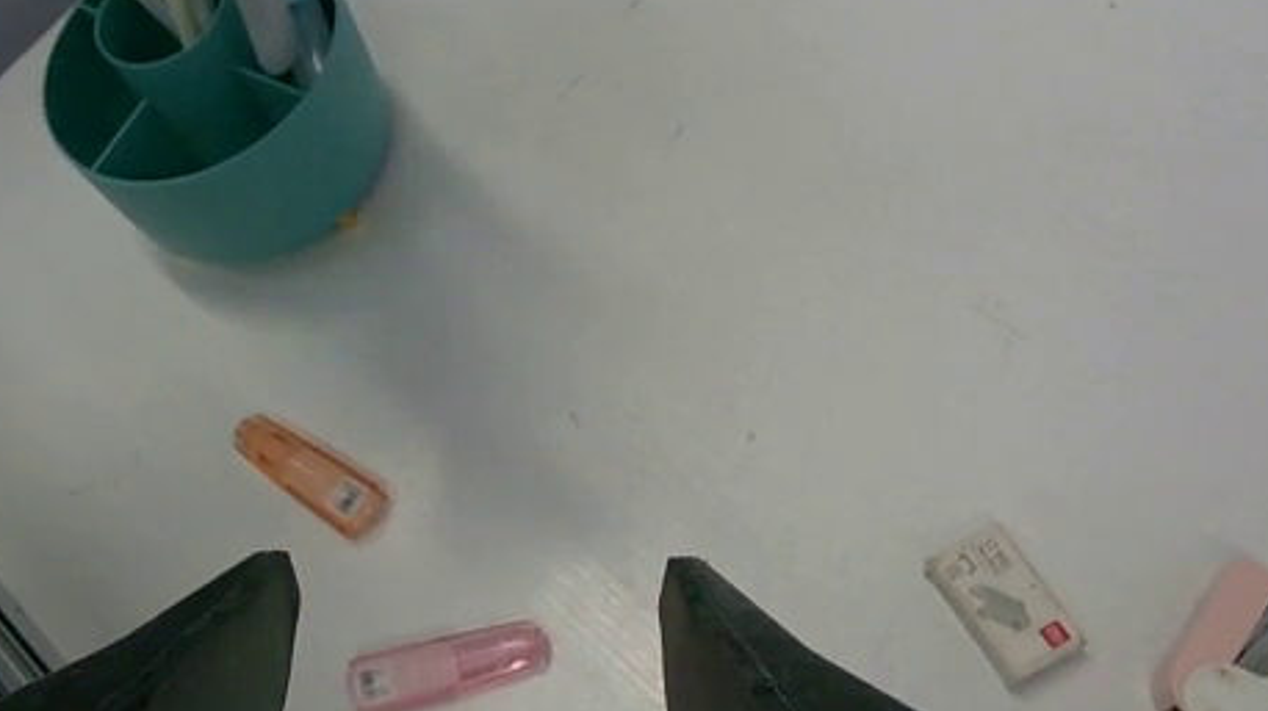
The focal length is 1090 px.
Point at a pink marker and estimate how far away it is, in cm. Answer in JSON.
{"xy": [449, 668], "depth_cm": 44.8}
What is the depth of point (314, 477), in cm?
49.2
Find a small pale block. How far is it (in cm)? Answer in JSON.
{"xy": [1003, 601], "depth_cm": 40.4}
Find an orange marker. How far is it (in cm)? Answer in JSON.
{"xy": [311, 482], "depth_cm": 49.1}
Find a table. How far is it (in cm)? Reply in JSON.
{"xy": [768, 120], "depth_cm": 52.0}
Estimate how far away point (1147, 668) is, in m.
0.40
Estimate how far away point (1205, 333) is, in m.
0.44
